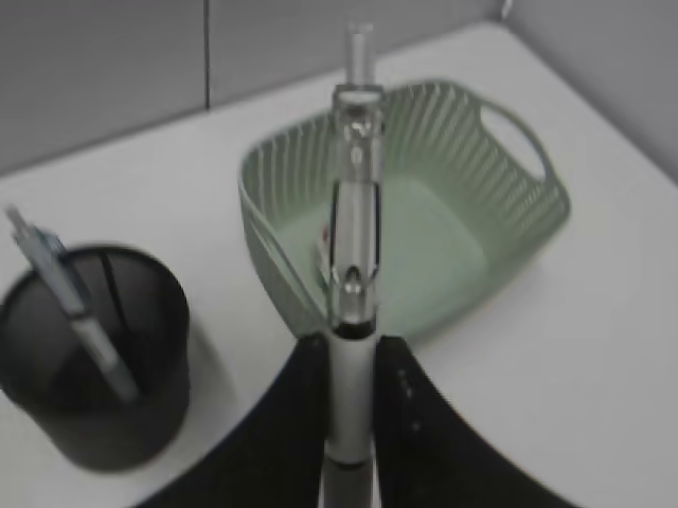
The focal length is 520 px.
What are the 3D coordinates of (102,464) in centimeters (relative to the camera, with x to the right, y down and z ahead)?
(-12.2, 11.8, 27.0)

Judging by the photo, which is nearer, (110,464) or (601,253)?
(110,464)

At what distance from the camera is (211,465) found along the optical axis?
7.0 centimetres

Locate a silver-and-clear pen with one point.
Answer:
(355, 202)

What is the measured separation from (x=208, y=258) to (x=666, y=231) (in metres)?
0.390

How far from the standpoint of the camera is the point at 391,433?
9.0 cm

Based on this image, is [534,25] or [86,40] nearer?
[86,40]

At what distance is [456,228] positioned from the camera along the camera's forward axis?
41.1cm

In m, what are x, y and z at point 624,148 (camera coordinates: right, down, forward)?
(0.272, -0.081, 0.502)

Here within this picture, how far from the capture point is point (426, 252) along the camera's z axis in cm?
39.4

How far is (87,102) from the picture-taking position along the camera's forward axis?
1.287 feet

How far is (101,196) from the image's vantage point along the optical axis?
363 mm

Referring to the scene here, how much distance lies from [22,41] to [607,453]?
468 millimetres

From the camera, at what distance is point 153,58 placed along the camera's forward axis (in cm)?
41.1

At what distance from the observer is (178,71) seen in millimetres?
430

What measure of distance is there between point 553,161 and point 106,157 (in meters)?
0.374

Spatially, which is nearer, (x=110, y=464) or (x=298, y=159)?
(x=110, y=464)
